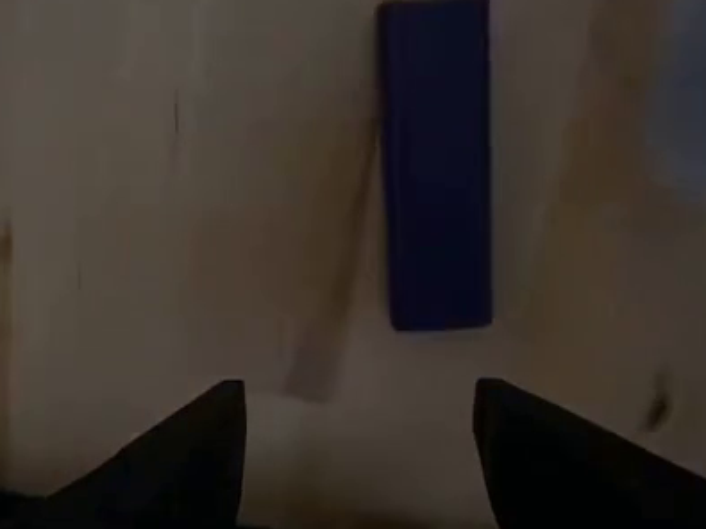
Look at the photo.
**Question:** how much sideways and how much vertical for the gripper to target the purple block
**Answer:** 0.9in right and 1.5in up

**Question:** Along the tool's pointing axis, how far past the tip is the purple block?
**Answer:** 1.8in

